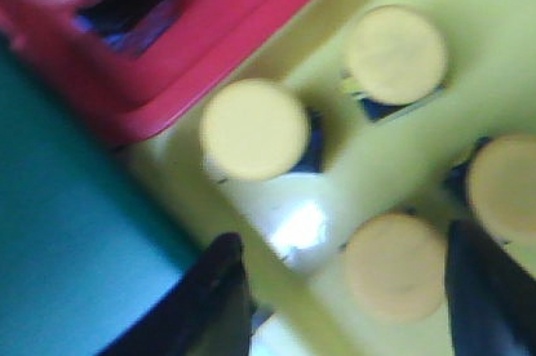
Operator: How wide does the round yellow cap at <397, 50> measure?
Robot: approx. 37 mm
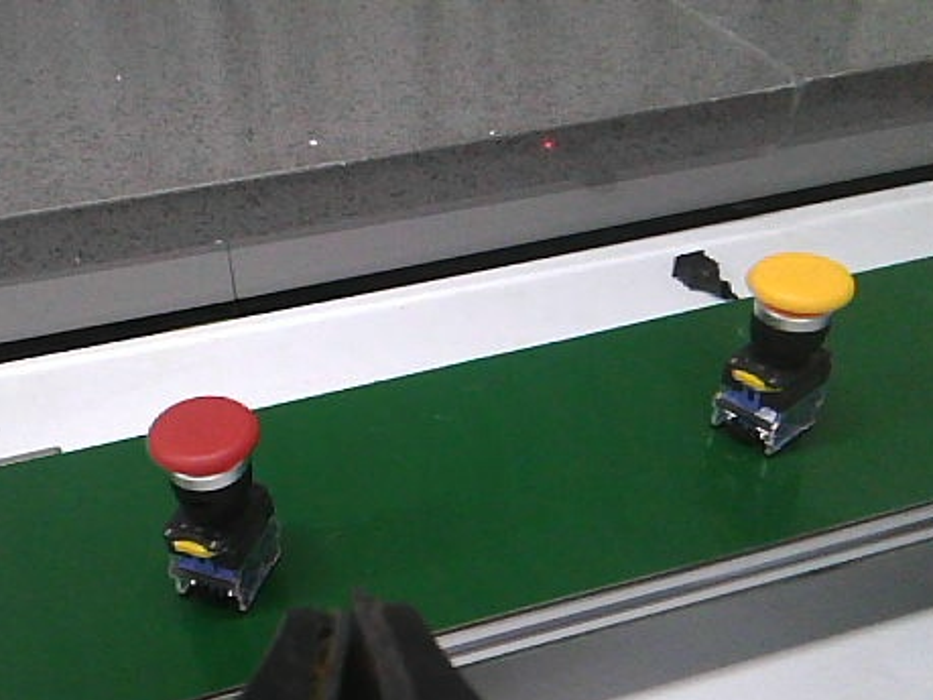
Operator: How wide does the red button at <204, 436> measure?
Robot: approx. 36 mm
